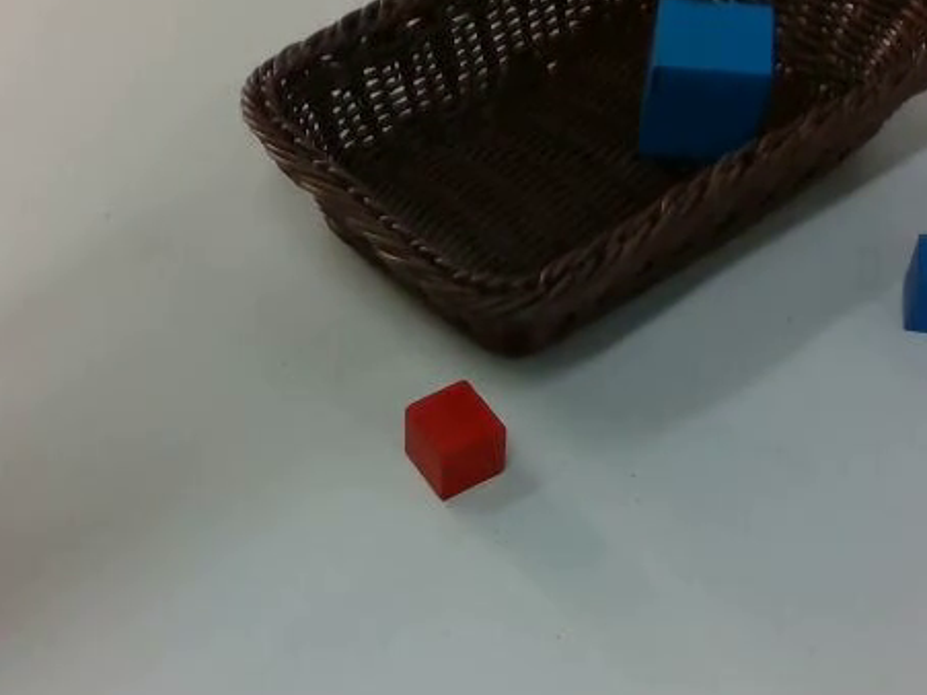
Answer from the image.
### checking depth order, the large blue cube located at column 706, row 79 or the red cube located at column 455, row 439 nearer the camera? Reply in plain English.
Comparing how far the large blue cube located at column 706, row 79 and the red cube located at column 455, row 439 are from the camera, the nearer is the red cube.

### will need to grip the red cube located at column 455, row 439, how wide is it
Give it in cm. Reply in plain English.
To fit around the red cube located at column 455, row 439, the fingers should spread 3.8 cm.

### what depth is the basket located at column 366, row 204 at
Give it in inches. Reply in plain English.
From the viewpoint of this photo, the basket located at column 366, row 204 is 20.0 in away.

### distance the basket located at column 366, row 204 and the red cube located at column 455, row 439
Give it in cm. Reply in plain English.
The basket located at column 366, row 204 and the red cube located at column 455, row 439 sit about 11.0 cm from each other.

